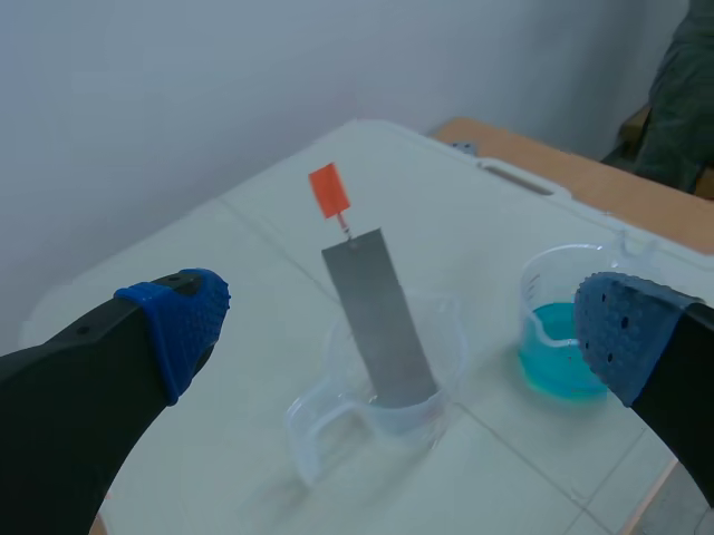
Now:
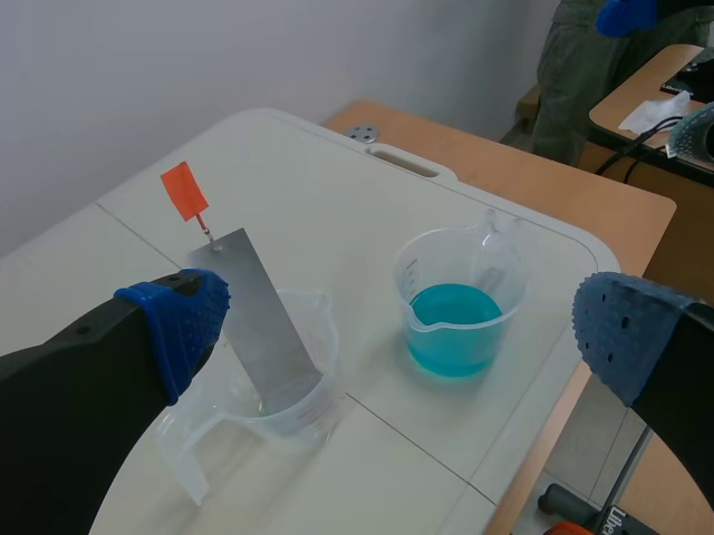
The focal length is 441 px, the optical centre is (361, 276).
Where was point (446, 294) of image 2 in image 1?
[565, 313]
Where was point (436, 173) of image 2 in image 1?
[551, 191]
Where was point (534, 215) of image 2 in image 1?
[659, 241]
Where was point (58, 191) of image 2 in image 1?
[185, 186]
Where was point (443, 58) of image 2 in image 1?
[547, 77]
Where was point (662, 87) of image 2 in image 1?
out of view
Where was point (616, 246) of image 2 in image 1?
out of view
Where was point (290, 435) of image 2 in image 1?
[399, 433]
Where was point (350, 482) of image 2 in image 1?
[459, 487]
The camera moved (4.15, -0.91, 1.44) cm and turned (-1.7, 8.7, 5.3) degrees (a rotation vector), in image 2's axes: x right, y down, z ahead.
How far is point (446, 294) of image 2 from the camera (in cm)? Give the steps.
Same point in image 1: (565, 313)
Lens distortion: small
With the camera's turn undone = (565, 313) rotated by (1.7, -8.7, -5.3) degrees = (490, 283)
Parallax in x = 490 - 446 = 44 px
Pixels from centre = 490 - 361 = 129 px
Depth = (focal length * move right - pixels from centre * move ahead) / parallax = (441 * 4.15 - 129 * 1.44) / 44 = (1830.15 - 185.76) / 44 = 1644.39 / 44 = 37.4 cm
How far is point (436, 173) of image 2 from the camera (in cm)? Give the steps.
Same point in image 1: (551, 191)
Lens distortion: small
With the camera's turn undone = (551, 191) rotated by (1.7, -8.7, -5.3) degrees = (468, 168)
Parallax in x = 468 - 436 = 32 px
Pixels from centre = 468 - 361 = 107 px
Depth = (focal length * move right - pixels from centre * move ahead) / parallax = (441 * 4.15 - 107 * 1.44) / 32 = (1830.15 - 154.08) / 32 = 1676.07 / 32 = 52.4 cm
